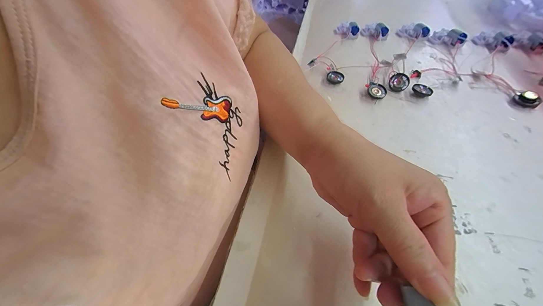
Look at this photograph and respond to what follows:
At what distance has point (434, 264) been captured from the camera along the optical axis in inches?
4.63

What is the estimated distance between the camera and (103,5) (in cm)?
11.8

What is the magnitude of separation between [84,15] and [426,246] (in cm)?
21.4

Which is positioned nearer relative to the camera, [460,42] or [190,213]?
[190,213]

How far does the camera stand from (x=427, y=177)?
0.138 metres

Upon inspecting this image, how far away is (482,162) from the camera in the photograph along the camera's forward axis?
9.64 inches

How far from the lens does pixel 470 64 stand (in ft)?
1.181

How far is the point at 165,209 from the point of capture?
168 mm

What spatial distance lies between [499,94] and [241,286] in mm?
398

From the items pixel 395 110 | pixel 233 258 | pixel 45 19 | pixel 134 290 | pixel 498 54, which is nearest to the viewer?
pixel 45 19

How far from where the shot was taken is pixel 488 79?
0.324 metres

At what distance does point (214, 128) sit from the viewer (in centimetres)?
18.3

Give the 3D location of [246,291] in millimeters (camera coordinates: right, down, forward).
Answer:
(-20, 112, 186)

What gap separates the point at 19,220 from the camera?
106 millimetres

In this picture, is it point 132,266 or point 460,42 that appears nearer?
point 132,266

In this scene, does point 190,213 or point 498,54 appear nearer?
point 190,213

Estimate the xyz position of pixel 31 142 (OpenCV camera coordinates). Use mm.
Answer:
(-118, -5, 113)

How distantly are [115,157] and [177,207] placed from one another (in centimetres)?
5.3

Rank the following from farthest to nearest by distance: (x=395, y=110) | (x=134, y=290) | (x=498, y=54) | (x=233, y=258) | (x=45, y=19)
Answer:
(x=498, y=54), (x=395, y=110), (x=233, y=258), (x=134, y=290), (x=45, y=19)

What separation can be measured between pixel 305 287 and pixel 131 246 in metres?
0.135

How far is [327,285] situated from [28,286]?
0.190 m

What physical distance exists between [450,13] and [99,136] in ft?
2.099

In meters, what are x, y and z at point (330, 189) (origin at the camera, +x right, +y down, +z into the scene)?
(0.039, 0.024, 0.154)
